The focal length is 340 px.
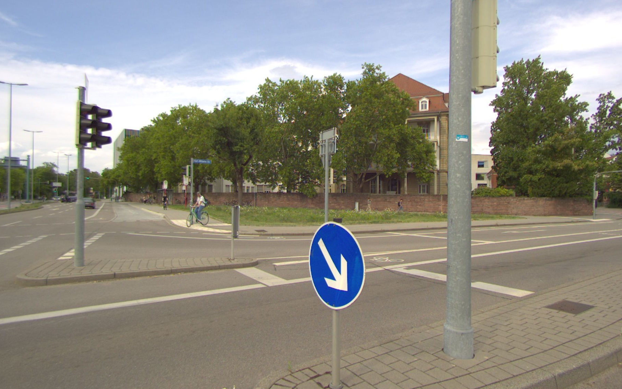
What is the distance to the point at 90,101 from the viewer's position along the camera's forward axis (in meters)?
6.75

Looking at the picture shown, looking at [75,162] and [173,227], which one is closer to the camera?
[75,162]

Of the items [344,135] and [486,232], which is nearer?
[486,232]

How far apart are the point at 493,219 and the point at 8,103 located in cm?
4609

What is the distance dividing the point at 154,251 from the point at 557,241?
14.2 m

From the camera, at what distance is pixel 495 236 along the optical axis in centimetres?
1493

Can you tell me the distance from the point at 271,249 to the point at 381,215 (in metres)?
16.3

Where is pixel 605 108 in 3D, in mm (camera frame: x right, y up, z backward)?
(38187, 10772, -44109)

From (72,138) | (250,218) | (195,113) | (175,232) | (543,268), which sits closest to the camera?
(72,138)

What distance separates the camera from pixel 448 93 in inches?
118

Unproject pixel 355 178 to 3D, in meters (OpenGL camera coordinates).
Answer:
(6.37, 2.24, -48.48)

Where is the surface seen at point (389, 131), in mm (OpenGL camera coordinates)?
(9566, 7432, -41513)

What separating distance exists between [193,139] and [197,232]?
42451 mm

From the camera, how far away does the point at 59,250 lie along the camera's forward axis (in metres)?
8.88

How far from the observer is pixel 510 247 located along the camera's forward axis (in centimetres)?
1090

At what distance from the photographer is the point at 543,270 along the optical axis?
23.5 feet

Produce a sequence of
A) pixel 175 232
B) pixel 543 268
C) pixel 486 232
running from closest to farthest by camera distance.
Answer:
1. pixel 543 268
2. pixel 175 232
3. pixel 486 232

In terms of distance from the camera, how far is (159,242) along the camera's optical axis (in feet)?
36.5

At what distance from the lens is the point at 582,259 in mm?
8523

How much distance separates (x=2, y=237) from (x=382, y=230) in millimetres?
15391

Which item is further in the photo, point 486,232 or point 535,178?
point 535,178

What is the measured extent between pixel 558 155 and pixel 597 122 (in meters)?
7.00

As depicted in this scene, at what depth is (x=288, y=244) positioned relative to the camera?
1125 centimetres
